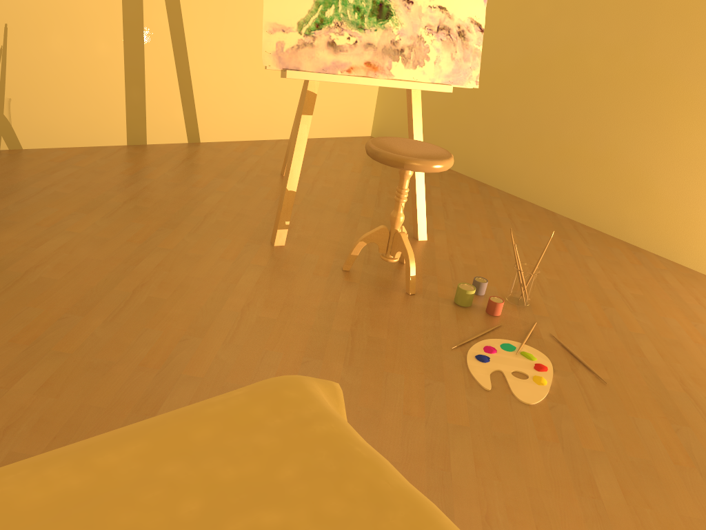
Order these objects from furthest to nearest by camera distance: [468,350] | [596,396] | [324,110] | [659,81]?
[324,110] → [659,81] → [468,350] → [596,396]

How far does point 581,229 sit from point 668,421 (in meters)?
1.83

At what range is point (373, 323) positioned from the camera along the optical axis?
221 cm

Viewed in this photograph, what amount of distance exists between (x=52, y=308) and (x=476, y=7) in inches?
84.7

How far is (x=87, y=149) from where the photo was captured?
3535 mm

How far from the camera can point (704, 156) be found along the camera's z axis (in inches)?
122

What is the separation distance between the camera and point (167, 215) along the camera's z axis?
2822mm

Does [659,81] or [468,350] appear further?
[659,81]

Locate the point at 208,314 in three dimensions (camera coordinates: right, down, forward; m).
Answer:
(-0.49, 0.17, 2.09)

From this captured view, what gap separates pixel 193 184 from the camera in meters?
3.26

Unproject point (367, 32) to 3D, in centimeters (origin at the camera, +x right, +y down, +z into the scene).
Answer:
(6, -97, 256)

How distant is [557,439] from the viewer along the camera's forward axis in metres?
1.75

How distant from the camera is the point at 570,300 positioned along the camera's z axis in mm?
2644

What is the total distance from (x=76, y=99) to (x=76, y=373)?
2.27m

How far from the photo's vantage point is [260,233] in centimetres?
279

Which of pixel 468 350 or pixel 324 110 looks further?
pixel 324 110

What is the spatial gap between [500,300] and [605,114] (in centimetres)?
168

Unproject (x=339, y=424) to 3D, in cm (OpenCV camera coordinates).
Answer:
(-2, 27, 102)

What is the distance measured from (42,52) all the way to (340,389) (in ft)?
9.66

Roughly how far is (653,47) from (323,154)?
2.08m

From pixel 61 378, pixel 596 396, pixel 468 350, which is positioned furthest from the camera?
pixel 468 350

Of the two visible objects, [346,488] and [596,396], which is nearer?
[346,488]

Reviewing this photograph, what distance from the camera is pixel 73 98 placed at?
11.2ft
